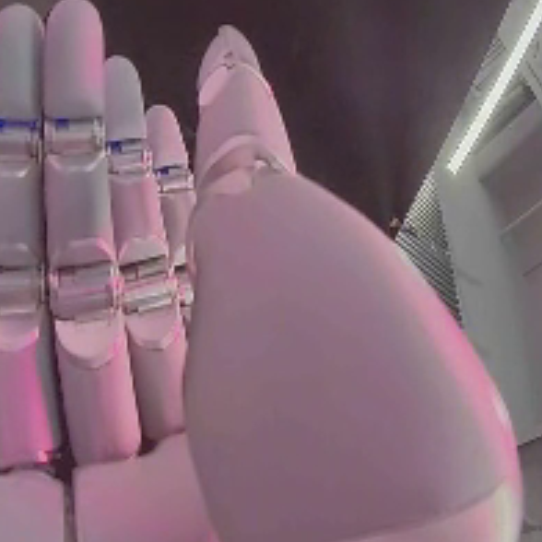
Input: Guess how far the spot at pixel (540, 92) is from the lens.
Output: 2.042 meters
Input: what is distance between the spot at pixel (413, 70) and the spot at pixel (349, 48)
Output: 0.252 meters
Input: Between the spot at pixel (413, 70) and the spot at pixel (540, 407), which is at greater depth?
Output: the spot at pixel (540, 407)
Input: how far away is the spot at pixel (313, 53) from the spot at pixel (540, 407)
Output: 2.438 meters
